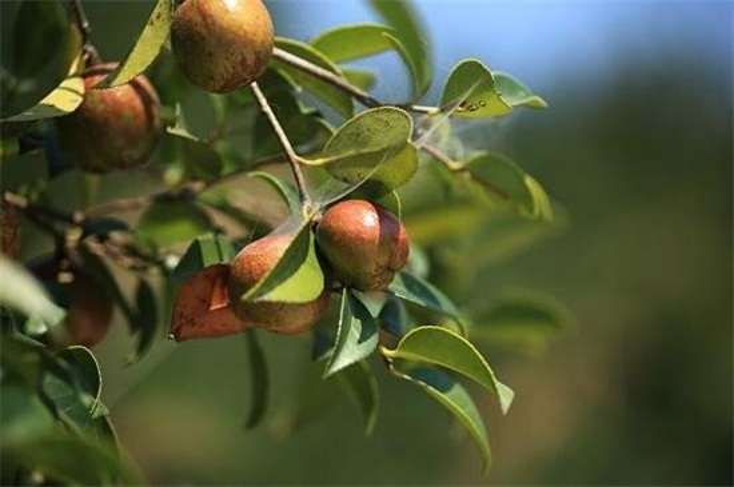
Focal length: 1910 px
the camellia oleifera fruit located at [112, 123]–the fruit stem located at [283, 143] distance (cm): 7.8
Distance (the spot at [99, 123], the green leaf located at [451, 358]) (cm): 15.1
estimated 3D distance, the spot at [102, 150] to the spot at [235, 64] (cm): 8.8
